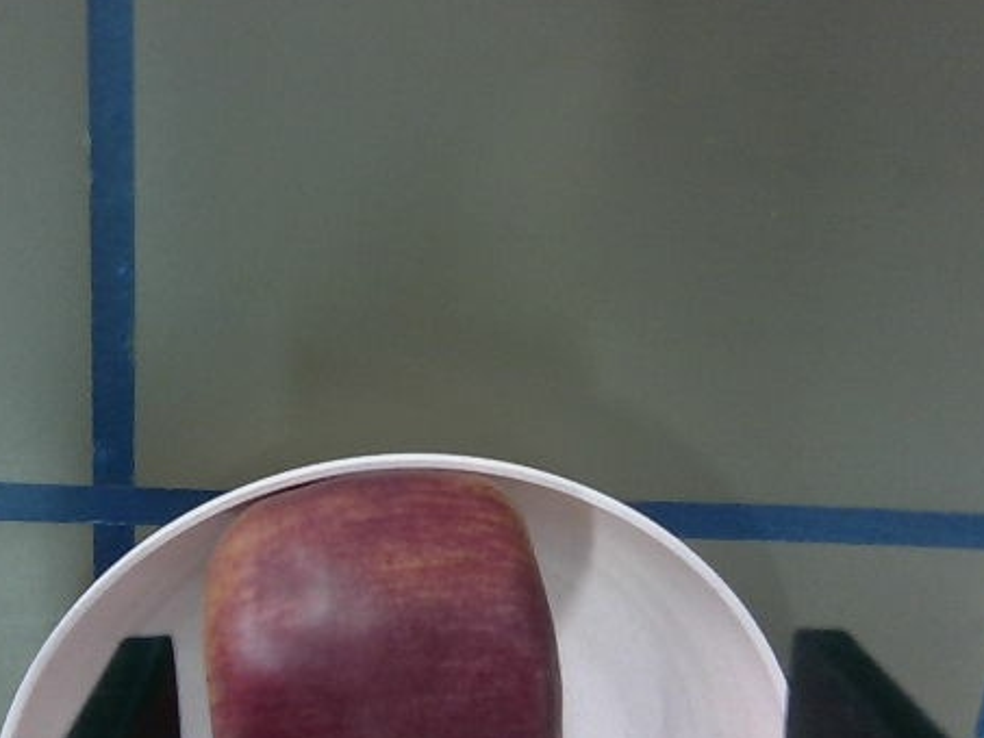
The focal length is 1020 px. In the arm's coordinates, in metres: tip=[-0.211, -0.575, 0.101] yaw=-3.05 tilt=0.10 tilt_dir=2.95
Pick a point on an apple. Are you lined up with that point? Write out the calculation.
Apple: at (385, 682)
Where the gripper would land: (461, 603)
Gap right in the image ≈ -0.014 m
Gap up in the image ≈ -0.013 m
Image right, in the arm's axes = (cos(yaw), sin(yaw)) = (cos(-3.05), sin(-3.05)) = (-0.996, -0.091)
Image up, in the arm's axes = (-sin(yaw), cos(yaw)) = (0.091, -0.996)
Move = gap right × image right + gap up × image up = -0.014 × (-0.996, -0.091) + (-0.013) × (0.091, -0.996) = (0.013, 0.014) m
Goal = tip + move = (-0.211, -0.575) + (0.013, 0.014) = (-0.198, -0.561) m
Distance to move = √(0.013² + 0.014²) = 0.019 m
Lined up (within 0.02 m)? 0.019 < 0.02, so yes
